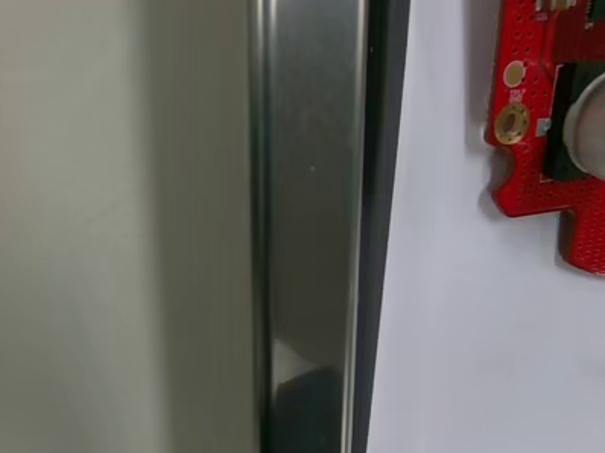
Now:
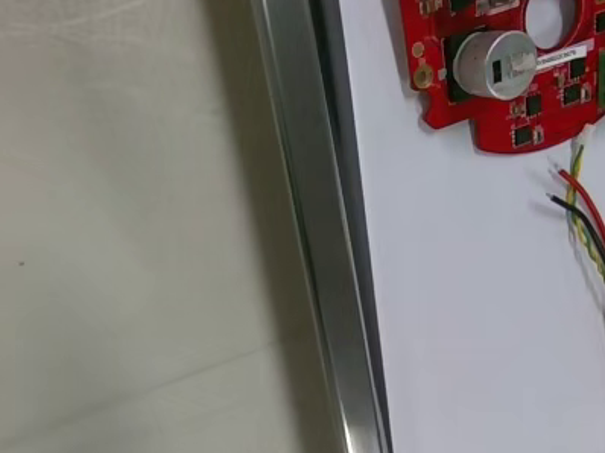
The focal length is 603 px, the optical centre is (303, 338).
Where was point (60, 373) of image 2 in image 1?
out of view
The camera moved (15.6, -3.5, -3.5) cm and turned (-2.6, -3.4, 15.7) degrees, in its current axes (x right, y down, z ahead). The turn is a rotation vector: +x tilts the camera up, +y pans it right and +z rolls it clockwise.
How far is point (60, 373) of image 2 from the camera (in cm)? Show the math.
Same point in image 1: out of view, so can't triangulate
Depth ~ 15.9 cm
